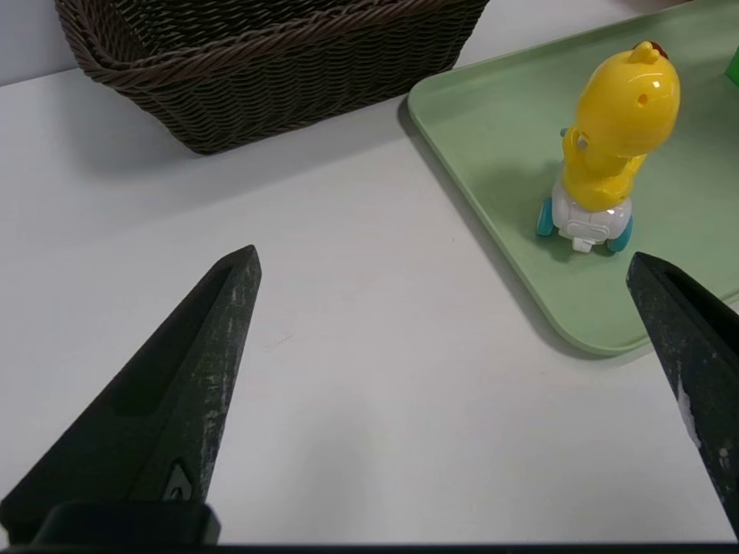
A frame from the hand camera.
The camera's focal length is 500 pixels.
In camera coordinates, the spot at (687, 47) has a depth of 17 inches.
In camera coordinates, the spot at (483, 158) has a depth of 14 inches.
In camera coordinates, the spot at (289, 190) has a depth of 14 inches.
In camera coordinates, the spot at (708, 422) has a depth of 3 inches.
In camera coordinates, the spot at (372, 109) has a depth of 16 inches.
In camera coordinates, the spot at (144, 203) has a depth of 14 inches.
